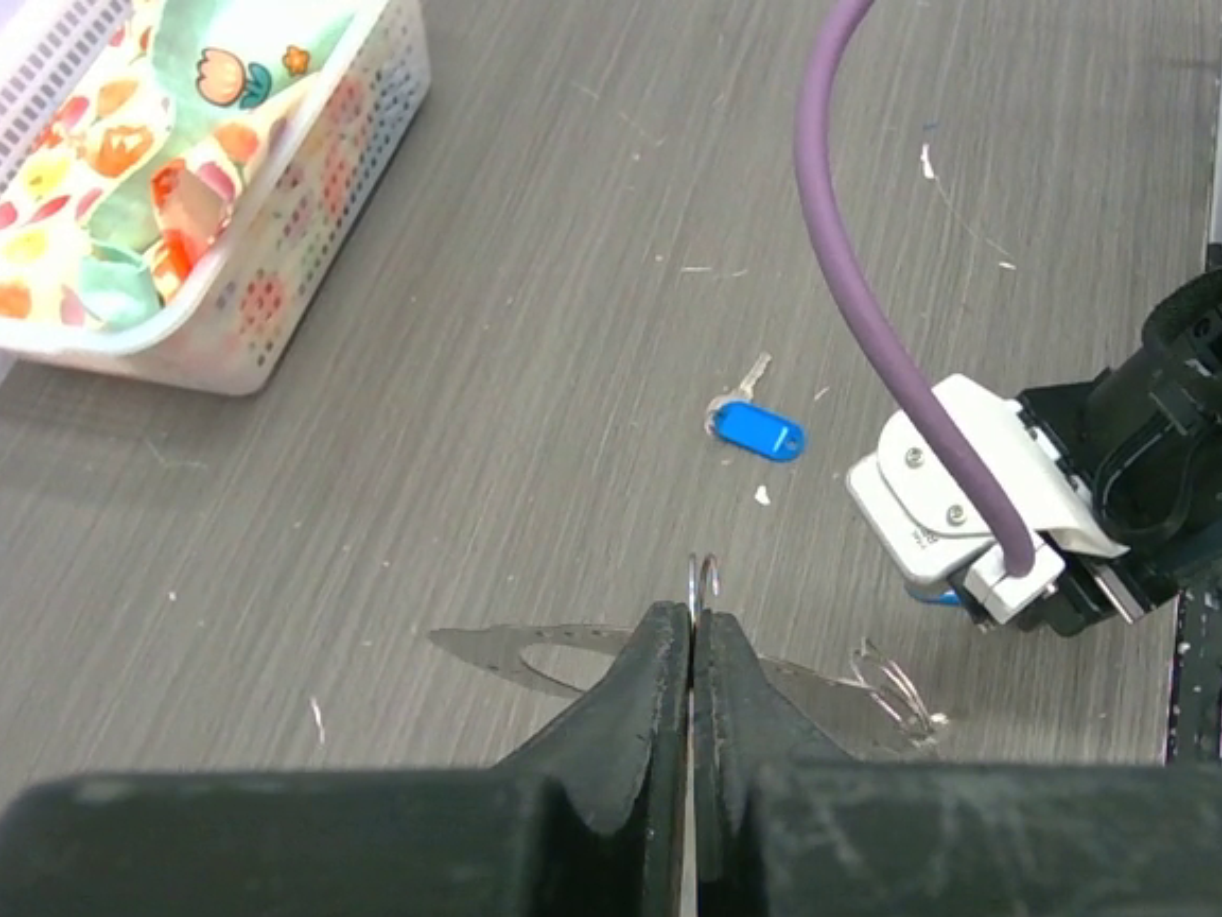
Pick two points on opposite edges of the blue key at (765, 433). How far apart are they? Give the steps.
Real span ≈ 4.8 cm
Edge pixels: (715, 413), (802, 448)
Span in the image = √((802 - 715)² + (448 - 413)²) = 94 px
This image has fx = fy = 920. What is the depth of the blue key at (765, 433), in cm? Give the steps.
Distance = focal length × real span / span in the image = 920 × 4.8 / 94 = 47.0 cm
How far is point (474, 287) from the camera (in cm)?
55.4
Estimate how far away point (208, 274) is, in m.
0.441
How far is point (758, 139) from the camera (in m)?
0.566
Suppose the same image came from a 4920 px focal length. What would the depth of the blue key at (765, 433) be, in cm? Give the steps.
Distance = focal length × real span / span in the image = 4920 × 4.8 / 94 = 251.2 cm
